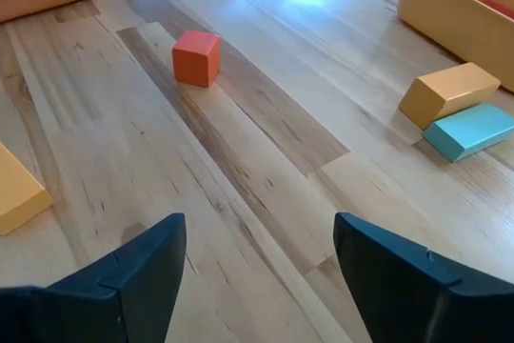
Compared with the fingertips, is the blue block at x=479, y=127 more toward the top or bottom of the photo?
The blue block at x=479, y=127 is nearer the top of the photo than the fingertips.

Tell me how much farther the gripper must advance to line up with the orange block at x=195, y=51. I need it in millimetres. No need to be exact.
I'd say 151 mm.

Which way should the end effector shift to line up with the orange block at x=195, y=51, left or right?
Confirmed: left.

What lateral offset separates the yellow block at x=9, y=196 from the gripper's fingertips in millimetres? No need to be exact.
Looks like 129 mm left.

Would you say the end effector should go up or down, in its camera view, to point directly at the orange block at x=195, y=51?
Camera frame says up.

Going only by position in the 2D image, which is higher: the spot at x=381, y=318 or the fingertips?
The fingertips are higher in the 2D image.

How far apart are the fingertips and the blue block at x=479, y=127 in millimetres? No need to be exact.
Close to 201 mm.

